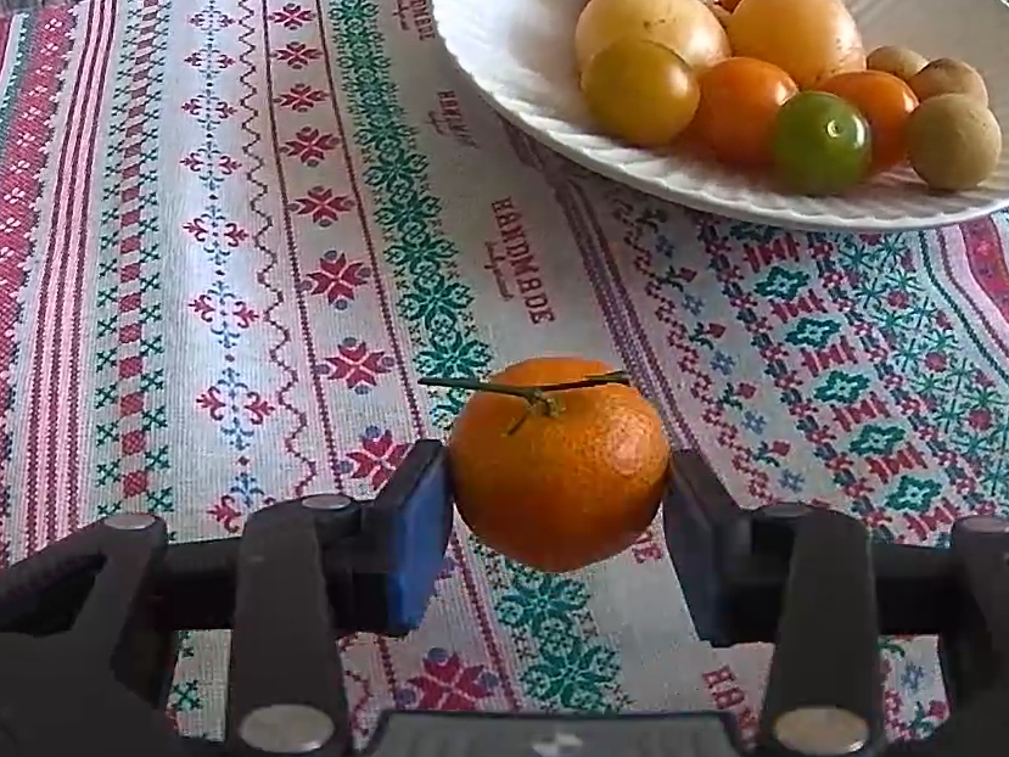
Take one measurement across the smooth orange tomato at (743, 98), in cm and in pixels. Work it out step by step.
Actual size ≈ 3.1 cm
Opposite edges: (718, 159), (759, 60)
Size in the image = √((759 - 718)² + (159 - 60)²) = 107 px
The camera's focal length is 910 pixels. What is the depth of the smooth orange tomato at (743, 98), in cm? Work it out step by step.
Distance = focal length · actual size / size in the image = 910 · 3.1 / 107 = 26.4 cm
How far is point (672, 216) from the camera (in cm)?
25.4
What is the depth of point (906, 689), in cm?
16.2
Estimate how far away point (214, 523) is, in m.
0.175
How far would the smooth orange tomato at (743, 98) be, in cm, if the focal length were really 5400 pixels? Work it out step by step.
Distance = focal length · actual size / size in the image = 5400 · 3.1 / 107 = 156.4 cm
